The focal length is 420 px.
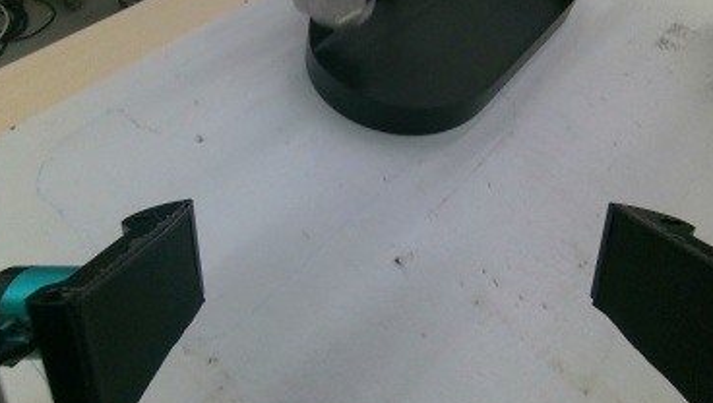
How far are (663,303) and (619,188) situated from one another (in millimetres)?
248

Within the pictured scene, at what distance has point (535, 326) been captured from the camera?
9.43 inches

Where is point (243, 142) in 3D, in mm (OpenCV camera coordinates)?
(-77, -40, 285)

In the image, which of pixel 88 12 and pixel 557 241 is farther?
pixel 88 12

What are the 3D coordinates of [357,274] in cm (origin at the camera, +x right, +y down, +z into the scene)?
(0.1, 4.2, 24.6)

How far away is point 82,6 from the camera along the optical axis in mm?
1234

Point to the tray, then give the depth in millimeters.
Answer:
[448, 51], 347 millimeters

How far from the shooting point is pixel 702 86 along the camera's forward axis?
352 millimetres

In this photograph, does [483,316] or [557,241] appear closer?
[483,316]

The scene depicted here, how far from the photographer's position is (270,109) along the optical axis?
0.301 meters

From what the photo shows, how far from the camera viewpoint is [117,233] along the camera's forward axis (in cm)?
24.6

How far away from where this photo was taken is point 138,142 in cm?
27.8

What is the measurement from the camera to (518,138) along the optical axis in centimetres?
30.7

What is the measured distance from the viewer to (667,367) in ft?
0.257

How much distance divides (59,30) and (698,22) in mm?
1449

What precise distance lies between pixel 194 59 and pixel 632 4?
0.408 metres

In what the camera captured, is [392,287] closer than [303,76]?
Yes

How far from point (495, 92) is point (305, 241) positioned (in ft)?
0.598
